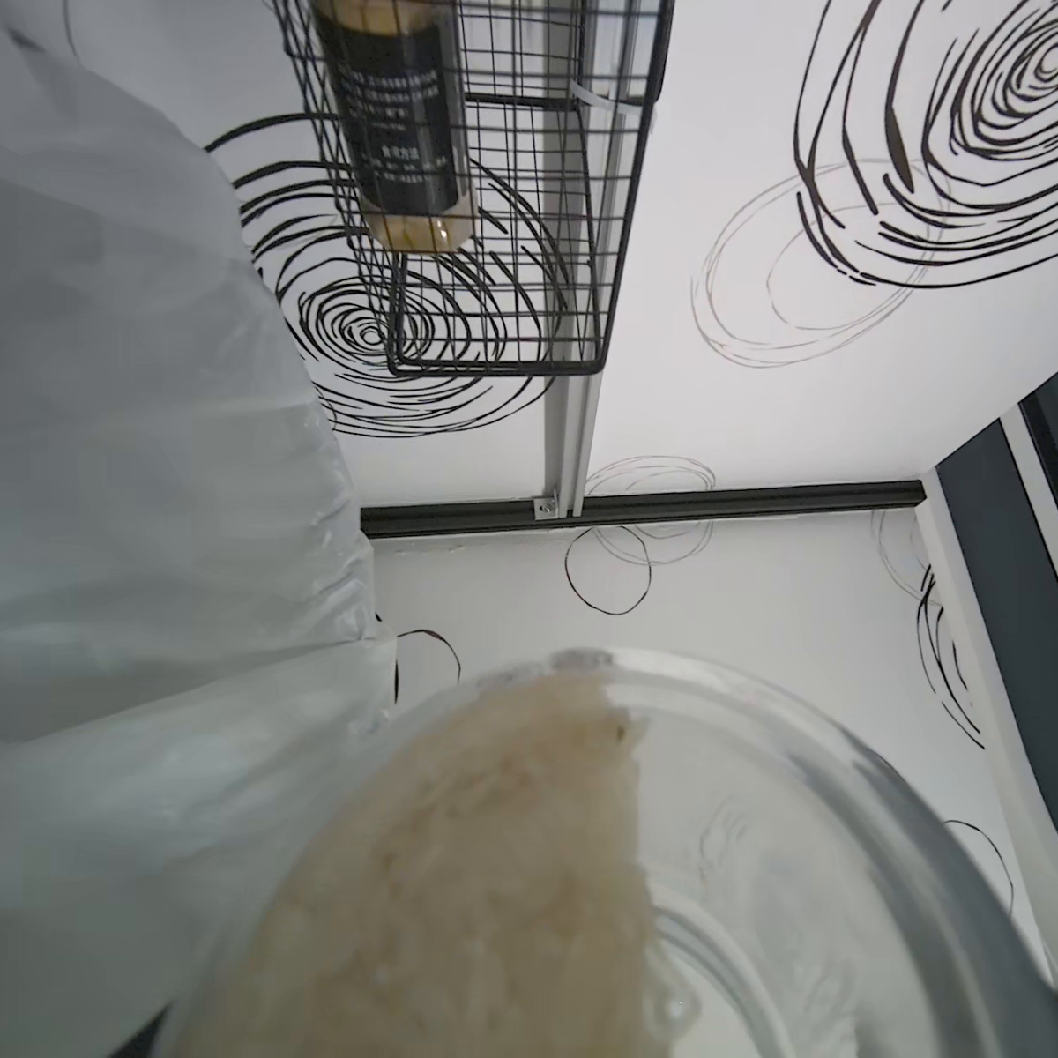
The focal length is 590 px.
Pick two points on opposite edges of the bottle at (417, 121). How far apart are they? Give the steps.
Actual size: about 3.3 cm
Edges: (340, 130), (461, 117)
Size in pixels = sqrt((461 - 340)^2 + (130 - 117)^2) = 122 px
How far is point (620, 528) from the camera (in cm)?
81.1
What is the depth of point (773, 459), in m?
0.755
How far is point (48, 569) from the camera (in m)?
0.189
